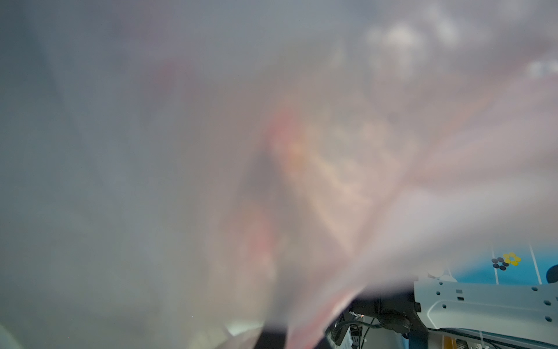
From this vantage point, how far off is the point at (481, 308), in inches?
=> 11.7
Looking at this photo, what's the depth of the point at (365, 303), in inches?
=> 16.3
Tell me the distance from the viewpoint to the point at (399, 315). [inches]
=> 14.4
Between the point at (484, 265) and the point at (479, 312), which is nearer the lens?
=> point at (479, 312)
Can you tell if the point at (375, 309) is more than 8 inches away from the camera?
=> Yep
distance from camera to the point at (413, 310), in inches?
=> 13.9
